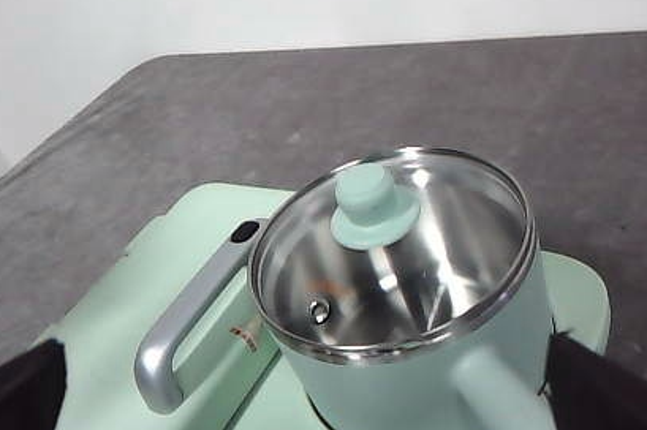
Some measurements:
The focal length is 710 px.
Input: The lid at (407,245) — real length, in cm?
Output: 15 centimeters
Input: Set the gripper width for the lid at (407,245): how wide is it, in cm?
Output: 11 centimeters
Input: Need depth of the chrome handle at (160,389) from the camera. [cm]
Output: 41 centimeters
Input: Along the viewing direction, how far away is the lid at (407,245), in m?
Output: 0.36 meters
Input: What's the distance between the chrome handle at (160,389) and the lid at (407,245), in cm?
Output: 17 centimeters
